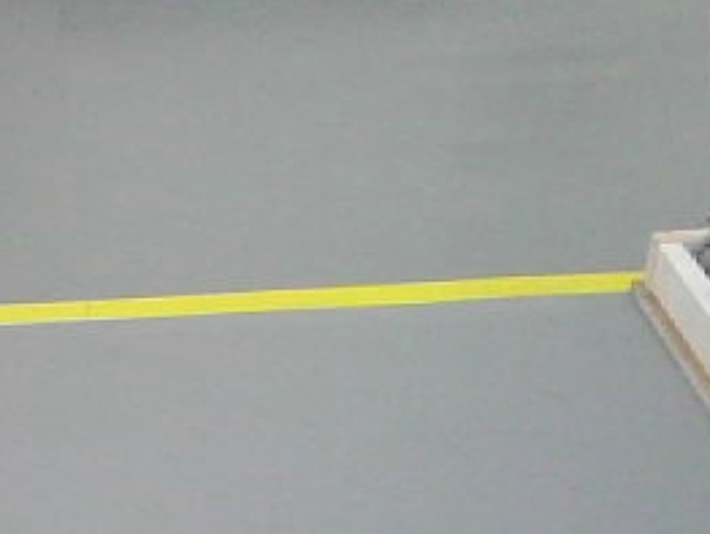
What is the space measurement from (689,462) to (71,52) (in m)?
1.638

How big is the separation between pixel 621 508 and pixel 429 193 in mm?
788

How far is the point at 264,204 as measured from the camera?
85.03 inches

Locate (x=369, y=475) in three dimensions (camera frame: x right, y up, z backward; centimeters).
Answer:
(1.7, -24.3, -156.3)

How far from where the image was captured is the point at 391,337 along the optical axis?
1.818 meters

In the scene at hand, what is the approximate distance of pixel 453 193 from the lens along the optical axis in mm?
2193

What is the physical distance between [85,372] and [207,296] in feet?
0.807

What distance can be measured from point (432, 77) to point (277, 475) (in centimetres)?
124.0

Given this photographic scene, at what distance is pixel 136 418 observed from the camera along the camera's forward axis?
1.650 meters

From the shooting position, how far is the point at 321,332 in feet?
6.003

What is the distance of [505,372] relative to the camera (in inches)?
68.89

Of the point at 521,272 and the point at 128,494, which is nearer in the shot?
the point at 128,494

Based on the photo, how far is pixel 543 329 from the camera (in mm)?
1843

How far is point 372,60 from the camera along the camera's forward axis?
8.820 ft

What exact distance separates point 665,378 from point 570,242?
14.47 inches

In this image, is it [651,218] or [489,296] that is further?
[651,218]

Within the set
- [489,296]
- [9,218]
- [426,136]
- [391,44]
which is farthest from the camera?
[391,44]

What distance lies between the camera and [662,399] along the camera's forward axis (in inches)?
67.24

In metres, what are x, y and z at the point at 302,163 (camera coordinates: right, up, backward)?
(-0.091, 0.175, -2.292)

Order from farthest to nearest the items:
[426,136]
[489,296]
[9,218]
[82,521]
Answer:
1. [426,136]
2. [9,218]
3. [489,296]
4. [82,521]

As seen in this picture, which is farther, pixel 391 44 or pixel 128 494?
pixel 391 44

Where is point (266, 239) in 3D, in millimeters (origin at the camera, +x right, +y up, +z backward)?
(-136, 42, -2059)

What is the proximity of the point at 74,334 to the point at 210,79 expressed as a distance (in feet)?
3.024
